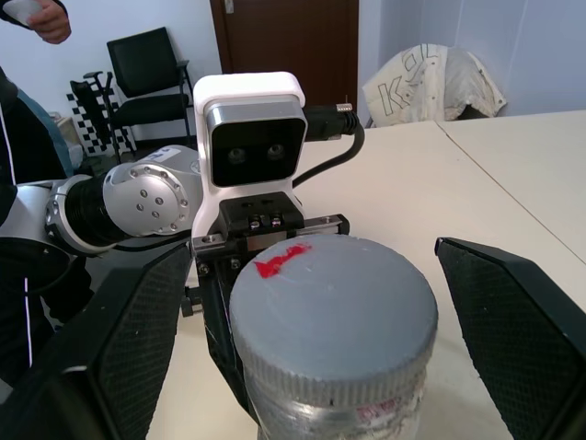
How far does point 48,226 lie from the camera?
10.68 inches

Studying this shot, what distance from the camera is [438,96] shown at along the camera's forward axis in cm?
120.5

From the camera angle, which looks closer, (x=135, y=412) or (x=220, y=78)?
(x=135, y=412)

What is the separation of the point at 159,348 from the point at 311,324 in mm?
34

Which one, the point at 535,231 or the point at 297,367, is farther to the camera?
the point at 535,231

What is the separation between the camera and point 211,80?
0.473 feet

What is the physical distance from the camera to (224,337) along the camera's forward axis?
0.429 feet

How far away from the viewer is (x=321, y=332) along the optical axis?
76 millimetres

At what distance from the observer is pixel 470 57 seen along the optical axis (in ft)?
3.870

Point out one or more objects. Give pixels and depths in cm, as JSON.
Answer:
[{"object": "lid", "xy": [331, 313], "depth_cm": 8.0}]

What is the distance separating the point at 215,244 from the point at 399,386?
104 millimetres

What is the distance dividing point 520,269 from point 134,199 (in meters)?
0.235

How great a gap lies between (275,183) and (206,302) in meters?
0.066

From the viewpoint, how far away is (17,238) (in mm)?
259

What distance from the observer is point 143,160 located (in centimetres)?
24.8

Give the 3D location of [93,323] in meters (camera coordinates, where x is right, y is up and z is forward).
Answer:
(-0.034, -0.018, 0.061)

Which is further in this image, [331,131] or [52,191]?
[52,191]

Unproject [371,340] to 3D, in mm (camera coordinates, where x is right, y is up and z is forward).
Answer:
(16, -24, 74)
